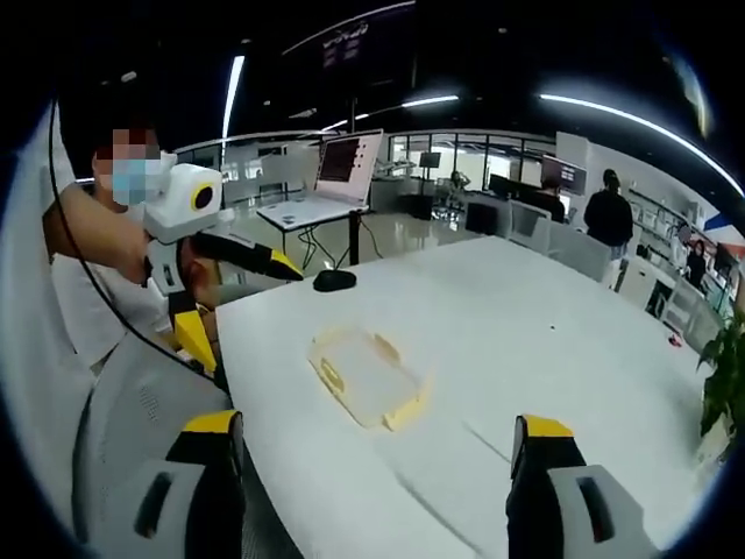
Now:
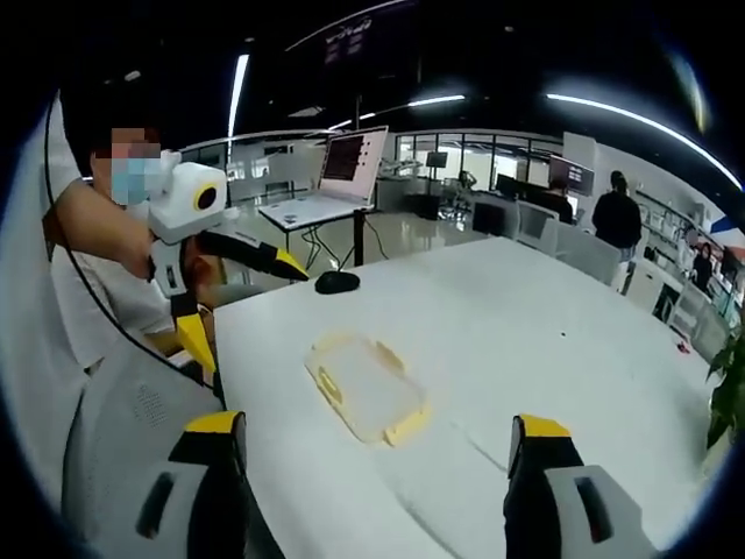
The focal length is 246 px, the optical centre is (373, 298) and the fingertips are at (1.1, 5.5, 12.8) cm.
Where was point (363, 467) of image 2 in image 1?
[365, 450]
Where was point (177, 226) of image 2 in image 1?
[174, 225]
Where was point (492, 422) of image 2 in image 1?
[489, 410]
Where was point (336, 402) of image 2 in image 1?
[338, 390]
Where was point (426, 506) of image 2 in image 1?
[426, 485]
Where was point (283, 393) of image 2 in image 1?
[286, 384]
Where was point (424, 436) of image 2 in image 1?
[421, 421]
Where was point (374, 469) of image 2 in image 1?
[374, 452]
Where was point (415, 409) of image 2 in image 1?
[411, 397]
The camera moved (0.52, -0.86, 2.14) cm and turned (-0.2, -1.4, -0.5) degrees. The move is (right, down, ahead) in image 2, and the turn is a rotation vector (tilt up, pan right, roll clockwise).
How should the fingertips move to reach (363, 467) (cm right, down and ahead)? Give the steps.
Match in image 1: (365, 450)
Lens distortion: too large to triangulate
Estimated depth ~ 21.6 cm
Right of the camera ~ -1.1 cm
Down from the camera ~ 18.0 cm
Offset = (right, down, depth) - fingertips = (-1.1, 18.0, 21.6) - (1.1, 5.5, 12.8) = (-2.2, 12.5, 8.8) cm
Is that point where the fingertips would close? no
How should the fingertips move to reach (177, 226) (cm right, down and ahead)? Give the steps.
Match in image 1: (174, 225)
Lens distortion: too large to triangulate
Estimated depth ~ 15.9 cm
Right of the camera ~ -17.4 cm
Down from the camera ~ -6.3 cm
Offset = (right, down, depth) - fingertips = (-17.4, -6.3, 15.9) - (1.1, 5.5, 12.8) = (-18.5, -11.8, 3.1) cm
Is that point where the fingertips would close? no
